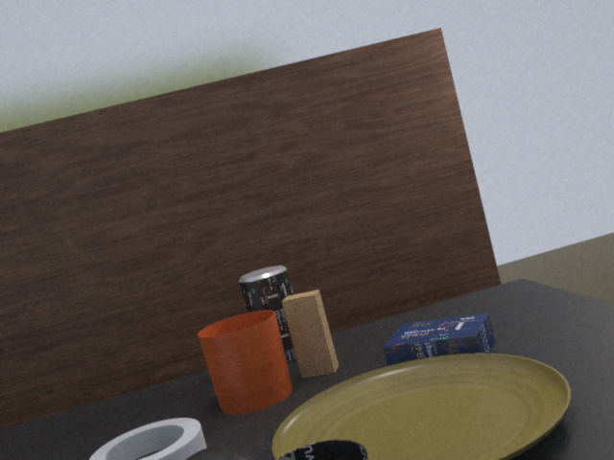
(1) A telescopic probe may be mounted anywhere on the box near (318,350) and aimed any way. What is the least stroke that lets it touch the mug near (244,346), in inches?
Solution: 0.6 inches
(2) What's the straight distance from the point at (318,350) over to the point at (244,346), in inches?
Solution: 4.2 inches
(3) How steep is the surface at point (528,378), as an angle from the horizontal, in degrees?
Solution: 22 deg
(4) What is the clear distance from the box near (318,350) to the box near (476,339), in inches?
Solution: 3.1 inches
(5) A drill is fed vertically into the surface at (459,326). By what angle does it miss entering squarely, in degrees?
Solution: 0 deg
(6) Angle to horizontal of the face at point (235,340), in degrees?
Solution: 89 deg
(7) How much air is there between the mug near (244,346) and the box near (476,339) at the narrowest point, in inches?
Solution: 4.5 inches
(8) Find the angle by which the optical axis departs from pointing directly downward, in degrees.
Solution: 85 deg
